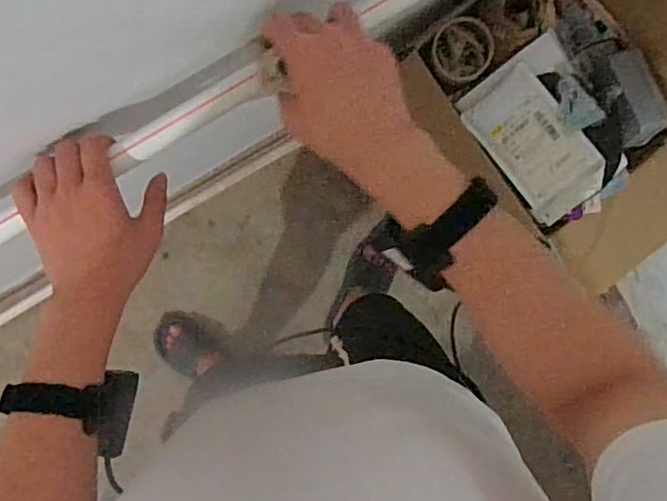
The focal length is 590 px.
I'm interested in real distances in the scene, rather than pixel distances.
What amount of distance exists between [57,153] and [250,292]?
3.252 feet

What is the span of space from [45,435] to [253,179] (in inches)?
42.44

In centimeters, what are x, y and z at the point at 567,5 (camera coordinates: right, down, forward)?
(34.8, -36.0, 90.6)

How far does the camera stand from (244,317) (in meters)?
1.47

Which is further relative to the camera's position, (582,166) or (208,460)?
(582,166)

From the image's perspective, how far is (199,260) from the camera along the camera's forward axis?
1438 millimetres

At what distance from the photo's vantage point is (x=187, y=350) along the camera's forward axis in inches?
56.43

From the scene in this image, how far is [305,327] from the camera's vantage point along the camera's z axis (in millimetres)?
1485

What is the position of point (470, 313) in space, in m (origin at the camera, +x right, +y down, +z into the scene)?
(0.210, 0.099, 0.906)

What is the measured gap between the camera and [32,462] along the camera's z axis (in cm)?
38.9

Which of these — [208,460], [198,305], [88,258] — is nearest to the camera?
[208,460]

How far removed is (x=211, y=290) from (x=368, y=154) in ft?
3.54

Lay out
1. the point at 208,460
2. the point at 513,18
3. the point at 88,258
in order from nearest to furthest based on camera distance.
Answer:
1. the point at 208,460
2. the point at 88,258
3. the point at 513,18

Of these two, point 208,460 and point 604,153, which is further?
point 604,153

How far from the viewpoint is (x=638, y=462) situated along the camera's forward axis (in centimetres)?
29.7

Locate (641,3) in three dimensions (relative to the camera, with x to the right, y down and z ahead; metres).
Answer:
(0.429, -0.342, 0.852)

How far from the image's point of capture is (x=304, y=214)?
1465mm

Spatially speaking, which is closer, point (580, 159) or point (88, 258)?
point (88, 258)

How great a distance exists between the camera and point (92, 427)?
0.45 meters

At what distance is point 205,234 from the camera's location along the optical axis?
1431 mm

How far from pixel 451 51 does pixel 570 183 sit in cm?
25.8

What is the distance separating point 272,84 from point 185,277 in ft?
3.41

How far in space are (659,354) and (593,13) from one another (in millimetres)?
778
